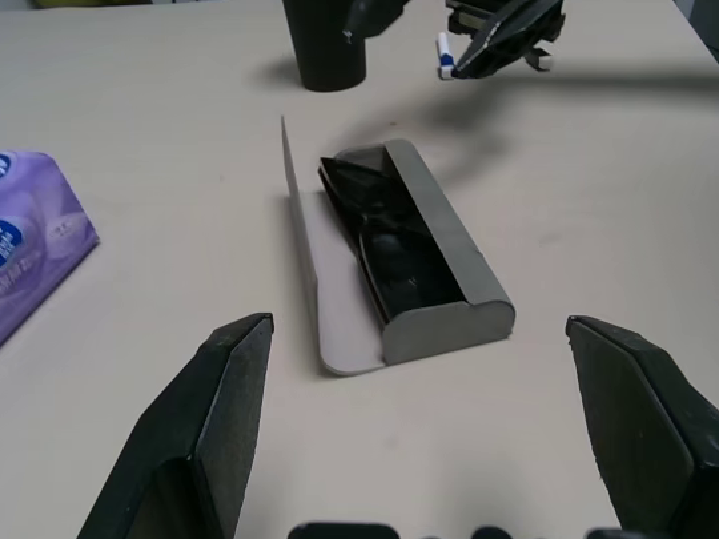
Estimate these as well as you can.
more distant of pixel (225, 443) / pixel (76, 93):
pixel (76, 93)
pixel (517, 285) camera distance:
24.6 centimetres
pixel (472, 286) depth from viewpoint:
21.1 centimetres
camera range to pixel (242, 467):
9.4 centimetres
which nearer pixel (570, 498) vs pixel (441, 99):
pixel (570, 498)
